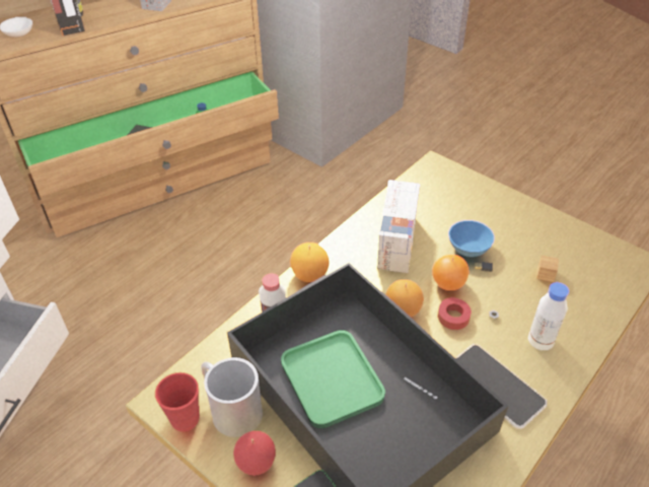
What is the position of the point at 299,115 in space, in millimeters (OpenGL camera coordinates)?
(-91, 469, -2467)

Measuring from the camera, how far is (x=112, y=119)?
2.20m

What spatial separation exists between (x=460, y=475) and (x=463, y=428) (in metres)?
0.08

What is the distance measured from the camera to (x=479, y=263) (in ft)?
4.30

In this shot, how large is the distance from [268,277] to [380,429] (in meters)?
0.32

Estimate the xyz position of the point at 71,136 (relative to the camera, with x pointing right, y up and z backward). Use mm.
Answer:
(-809, 342, -2163)

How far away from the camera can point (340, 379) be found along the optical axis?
44.25 inches

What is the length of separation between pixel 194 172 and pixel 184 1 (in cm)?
58.5

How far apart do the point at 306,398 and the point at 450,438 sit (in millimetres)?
237

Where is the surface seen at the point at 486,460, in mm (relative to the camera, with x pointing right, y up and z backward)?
(247, -330, -1026)

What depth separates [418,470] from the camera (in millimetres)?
1012

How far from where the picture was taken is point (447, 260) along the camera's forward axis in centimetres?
124.1

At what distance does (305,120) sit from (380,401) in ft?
5.09

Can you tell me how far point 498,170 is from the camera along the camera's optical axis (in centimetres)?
253.0

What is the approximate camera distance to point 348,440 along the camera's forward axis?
1.05m

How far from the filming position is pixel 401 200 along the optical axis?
4.304ft

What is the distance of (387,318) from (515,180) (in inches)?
58.32

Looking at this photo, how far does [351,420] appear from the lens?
3.521 ft
